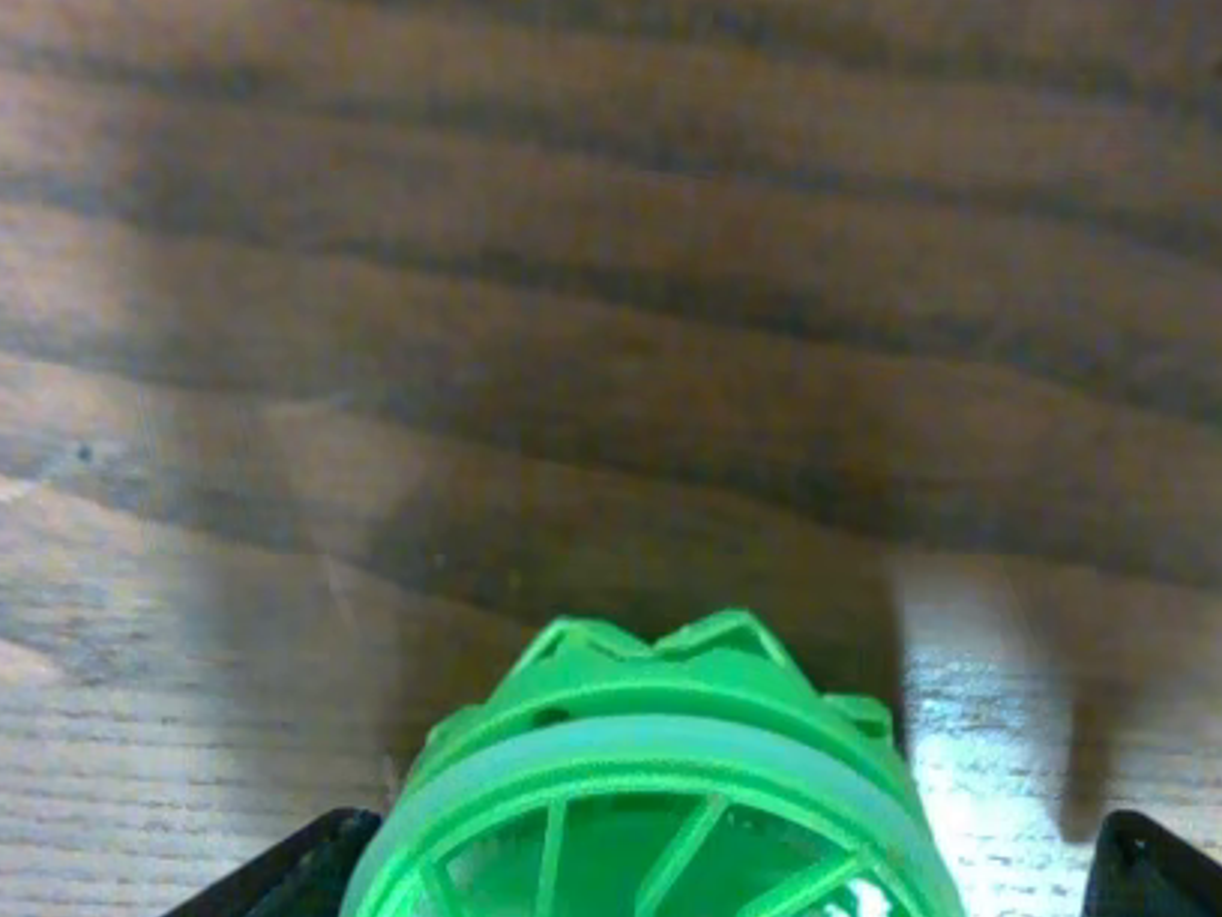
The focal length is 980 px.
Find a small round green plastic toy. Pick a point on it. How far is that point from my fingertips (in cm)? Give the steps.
Where the fingertips would meet: pixel (711, 864), depth ≈ 9.5 cm
Small round green plastic toy: pixel (657, 888), depth ≈ 7.1 cm
Ahead = object depth − fingertip depth = 7.1 − 9.5 = -2.4 cm
Right of the fingertips ≈ -0.4 cm
Down from the fingertips ≈ -0.7 cm
Total distance = √(ahead² + right² + down²) = √((-2.4)² + (-0.4)² + (-0.7)²) = 2.5 cm
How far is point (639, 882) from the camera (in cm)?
7.2
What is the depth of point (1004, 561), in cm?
9.0
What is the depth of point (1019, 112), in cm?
7.7
